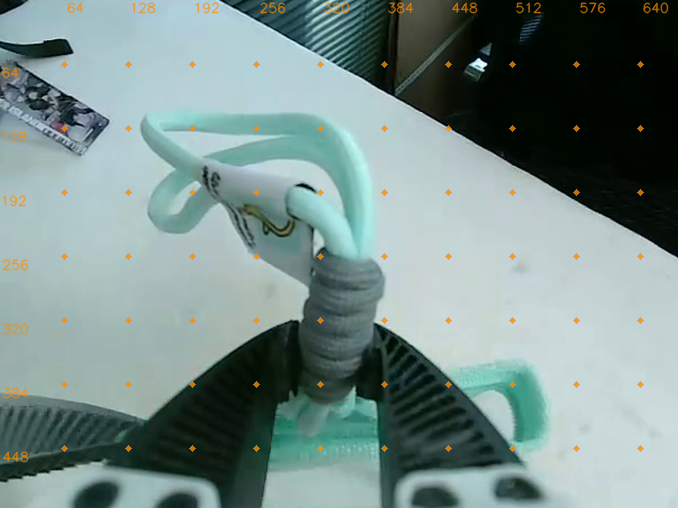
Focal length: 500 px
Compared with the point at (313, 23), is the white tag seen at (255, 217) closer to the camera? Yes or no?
Yes
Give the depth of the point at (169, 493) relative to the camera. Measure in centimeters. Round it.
7 cm
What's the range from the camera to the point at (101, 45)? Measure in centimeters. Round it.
54 cm
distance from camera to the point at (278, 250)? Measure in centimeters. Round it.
13 cm
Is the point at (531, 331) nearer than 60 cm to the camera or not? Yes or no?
Yes
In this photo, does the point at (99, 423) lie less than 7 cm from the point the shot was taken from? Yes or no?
No
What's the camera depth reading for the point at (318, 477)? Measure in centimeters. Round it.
33 cm
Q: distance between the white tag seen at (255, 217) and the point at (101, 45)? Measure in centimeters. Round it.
52 cm
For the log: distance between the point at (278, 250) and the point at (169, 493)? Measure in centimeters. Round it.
7 cm
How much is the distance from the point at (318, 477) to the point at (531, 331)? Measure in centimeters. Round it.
21 cm
